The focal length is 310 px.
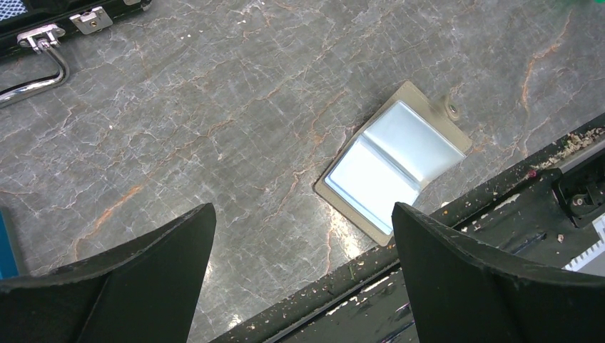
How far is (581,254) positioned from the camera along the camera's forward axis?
1.319ft

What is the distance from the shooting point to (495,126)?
15.60 inches

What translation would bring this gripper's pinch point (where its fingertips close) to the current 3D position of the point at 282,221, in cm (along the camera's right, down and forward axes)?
(-2.5, 3.3, 17.5)

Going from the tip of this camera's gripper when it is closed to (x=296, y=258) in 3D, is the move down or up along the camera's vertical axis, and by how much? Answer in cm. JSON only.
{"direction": "down", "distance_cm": 7.1}

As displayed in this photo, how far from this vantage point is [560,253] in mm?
394

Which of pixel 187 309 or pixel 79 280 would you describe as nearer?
pixel 79 280

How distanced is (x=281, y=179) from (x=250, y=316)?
142 millimetres

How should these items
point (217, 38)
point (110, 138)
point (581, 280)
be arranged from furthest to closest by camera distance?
point (217, 38), point (110, 138), point (581, 280)

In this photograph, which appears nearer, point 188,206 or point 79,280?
point 79,280

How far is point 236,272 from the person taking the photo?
309 mm

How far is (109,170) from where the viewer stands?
0.959 ft

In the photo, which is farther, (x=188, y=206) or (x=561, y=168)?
(x=561, y=168)

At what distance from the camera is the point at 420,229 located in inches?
4.49

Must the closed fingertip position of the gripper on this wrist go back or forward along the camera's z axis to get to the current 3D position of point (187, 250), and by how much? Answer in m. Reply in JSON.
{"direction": "back", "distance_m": 0.036}

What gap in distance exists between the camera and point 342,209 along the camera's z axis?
335mm

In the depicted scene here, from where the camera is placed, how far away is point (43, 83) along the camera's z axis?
0.281 m

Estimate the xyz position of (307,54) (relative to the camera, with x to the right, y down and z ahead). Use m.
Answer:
(0.000, -0.133, 0.348)

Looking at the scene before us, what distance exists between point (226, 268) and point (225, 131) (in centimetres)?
13.9

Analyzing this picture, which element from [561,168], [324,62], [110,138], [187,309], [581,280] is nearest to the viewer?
[581,280]

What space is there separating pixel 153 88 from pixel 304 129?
159 mm

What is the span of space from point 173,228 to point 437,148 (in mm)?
286

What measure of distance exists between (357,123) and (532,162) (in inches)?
10.11

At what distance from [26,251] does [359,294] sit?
12.54 inches

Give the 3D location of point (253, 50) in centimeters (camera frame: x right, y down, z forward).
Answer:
(-5.9, -13.3, 33.5)

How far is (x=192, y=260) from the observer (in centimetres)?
11.8

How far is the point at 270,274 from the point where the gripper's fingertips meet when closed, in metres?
0.191

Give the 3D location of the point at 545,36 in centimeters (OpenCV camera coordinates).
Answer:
(33.4, -19.2, 42.9)
